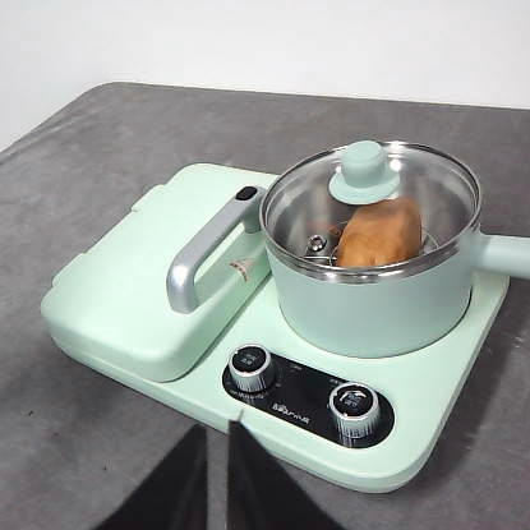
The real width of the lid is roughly 10.0 centimeters.
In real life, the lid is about 15.3 centimeters long.
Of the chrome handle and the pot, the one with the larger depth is the chrome handle.
